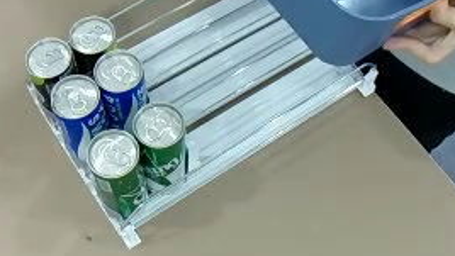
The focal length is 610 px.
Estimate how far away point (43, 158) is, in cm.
72.2
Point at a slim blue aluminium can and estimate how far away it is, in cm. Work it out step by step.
Pixel: (75, 97)
Opposite edges: (62, 122), (105, 112)
Apparent span = √((105 − 62)² + (122 − 112)²) = 44 px
Real span ≈ 4.6 cm
Depth = focal length × real span / apparent span = 610 × 4.6 / 44 = 63.8 cm
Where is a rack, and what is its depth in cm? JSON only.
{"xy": [223, 58], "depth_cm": 79.2}
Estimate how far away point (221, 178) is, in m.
0.728
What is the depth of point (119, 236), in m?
0.690
